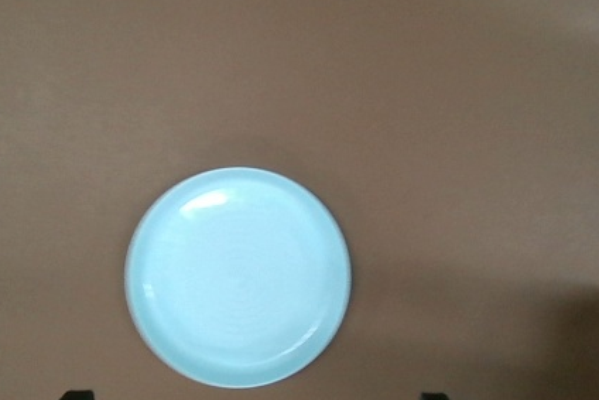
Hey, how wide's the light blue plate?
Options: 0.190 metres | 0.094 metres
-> 0.190 metres
